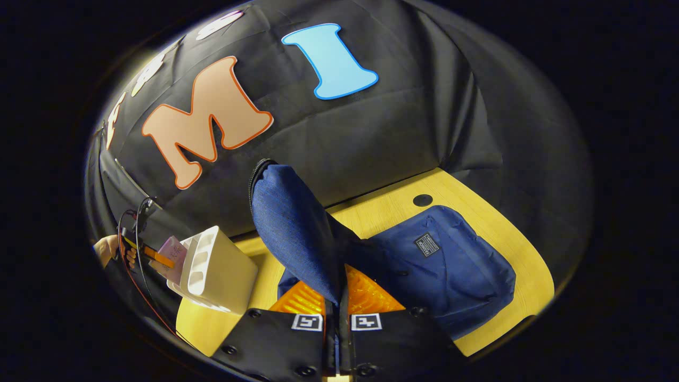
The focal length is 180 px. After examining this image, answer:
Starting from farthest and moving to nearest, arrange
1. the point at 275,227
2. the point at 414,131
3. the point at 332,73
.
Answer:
1. the point at 414,131
2. the point at 332,73
3. the point at 275,227

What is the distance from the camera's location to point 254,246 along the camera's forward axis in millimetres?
540

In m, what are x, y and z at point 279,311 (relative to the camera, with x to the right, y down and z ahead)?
(-0.034, 0.077, 0.070)

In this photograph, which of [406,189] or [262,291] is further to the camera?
[406,189]

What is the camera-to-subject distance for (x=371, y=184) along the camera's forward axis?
1.603ft

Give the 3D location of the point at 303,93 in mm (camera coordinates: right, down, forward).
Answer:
(-82, -254, 326)

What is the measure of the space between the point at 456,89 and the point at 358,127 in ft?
1.235

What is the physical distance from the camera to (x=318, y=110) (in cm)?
35.1

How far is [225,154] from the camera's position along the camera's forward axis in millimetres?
358

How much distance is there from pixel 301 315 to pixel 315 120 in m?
0.396

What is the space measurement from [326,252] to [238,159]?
0.392 meters

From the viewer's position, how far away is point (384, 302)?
0.081 m

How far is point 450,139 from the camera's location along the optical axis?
444 millimetres

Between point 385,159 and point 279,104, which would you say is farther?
point 385,159

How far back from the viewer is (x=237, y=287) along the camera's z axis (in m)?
0.302

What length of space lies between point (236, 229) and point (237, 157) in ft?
1.044

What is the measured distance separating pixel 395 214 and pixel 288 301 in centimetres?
37.8

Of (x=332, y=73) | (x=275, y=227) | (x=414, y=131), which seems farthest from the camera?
(x=414, y=131)

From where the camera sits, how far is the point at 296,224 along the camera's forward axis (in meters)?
0.100

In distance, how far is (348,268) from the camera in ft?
0.414

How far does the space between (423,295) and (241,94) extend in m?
0.569

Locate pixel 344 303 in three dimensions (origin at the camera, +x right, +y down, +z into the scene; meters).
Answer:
(0.003, 0.077, 0.082)

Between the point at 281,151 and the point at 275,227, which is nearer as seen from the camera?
the point at 275,227
